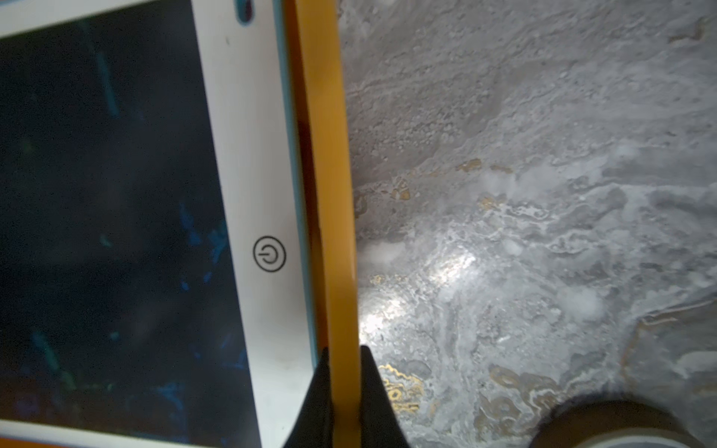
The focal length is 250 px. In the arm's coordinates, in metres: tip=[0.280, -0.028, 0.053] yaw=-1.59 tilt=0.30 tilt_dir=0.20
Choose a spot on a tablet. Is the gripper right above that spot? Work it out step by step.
Tablet: pixel (158, 346)
Where the gripper would land: (350, 363)
Gap right in the image ≈ -0.098 m
Gap up in the image ≈ -0.014 m, after correcting for the viewing angle (in raw pixels, the point is above the landing spot)
Image right, in the arm's axes = (cos(yaw), sin(yaw)) = (cos(-1.59), sin(-1.59)) = (-0.019, -1.000)
Image up, in the arm's axes = (-sin(yaw), cos(yaw)) = (1.000, -0.019)
Move = gap right · image right + gap up · image up = -0.098 · (-0.019, -1.000) + (-0.014) · (1.000, -0.019) = (-0.012, 0.098) m
Goal = tip + move = (0.280, -0.028) + (-0.012, 0.098) = (0.268, 0.070) m
Length of the move = √((-0.012)² + 0.098²) = 0.099 m
Lined up (within 0.02 m)? 0.099 ≥ 0.02, so no
